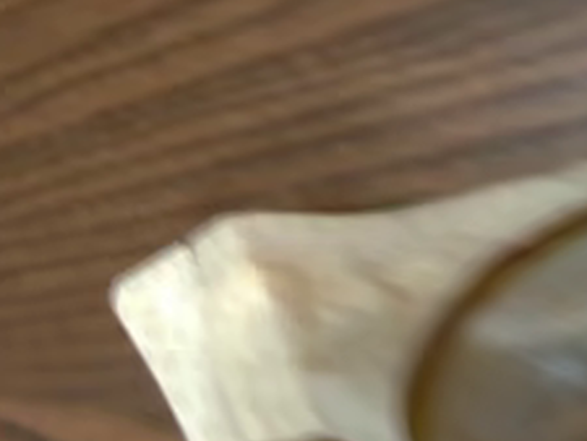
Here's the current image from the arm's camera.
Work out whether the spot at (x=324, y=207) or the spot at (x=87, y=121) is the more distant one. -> The spot at (x=87, y=121)
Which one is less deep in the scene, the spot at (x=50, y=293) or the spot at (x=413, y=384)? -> The spot at (x=413, y=384)
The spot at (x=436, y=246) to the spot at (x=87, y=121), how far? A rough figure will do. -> Approximately 10cm
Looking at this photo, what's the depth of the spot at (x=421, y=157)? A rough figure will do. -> Approximately 18cm
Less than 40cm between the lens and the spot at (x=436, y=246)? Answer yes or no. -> Yes
